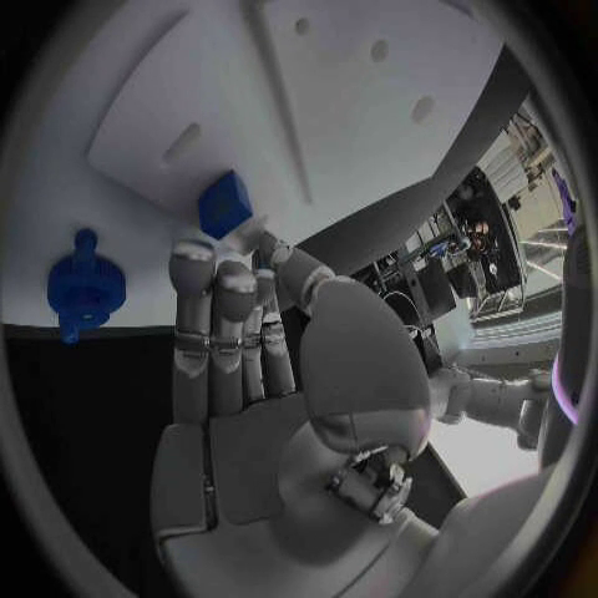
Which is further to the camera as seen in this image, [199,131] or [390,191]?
[390,191]

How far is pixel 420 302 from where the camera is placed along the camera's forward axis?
91.8 cm

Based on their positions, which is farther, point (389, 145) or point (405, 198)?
point (405, 198)

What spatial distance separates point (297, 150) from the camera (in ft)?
0.234

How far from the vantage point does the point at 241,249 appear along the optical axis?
12.9cm

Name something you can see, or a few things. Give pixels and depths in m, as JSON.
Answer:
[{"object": "board", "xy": [338, 112], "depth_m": 0.057}, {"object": "small blue block", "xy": [228, 203], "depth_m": 0.061}]

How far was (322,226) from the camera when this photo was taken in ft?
0.532

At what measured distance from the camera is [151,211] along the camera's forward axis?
6.2 centimetres

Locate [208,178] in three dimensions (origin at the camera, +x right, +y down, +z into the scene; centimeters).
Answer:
(-3.8, -4.3, 6.2)

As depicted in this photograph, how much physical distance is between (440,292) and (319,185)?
120.5 centimetres

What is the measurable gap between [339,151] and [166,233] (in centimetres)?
10.8

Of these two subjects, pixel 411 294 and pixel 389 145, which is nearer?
pixel 389 145

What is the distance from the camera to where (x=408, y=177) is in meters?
0.128

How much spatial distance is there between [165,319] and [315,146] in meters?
0.224

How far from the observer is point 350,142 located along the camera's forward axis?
75 mm

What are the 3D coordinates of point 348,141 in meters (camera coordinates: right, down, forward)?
(0.030, -0.069, 0.074)

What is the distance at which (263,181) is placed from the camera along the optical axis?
8.1 cm

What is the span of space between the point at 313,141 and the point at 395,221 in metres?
0.253
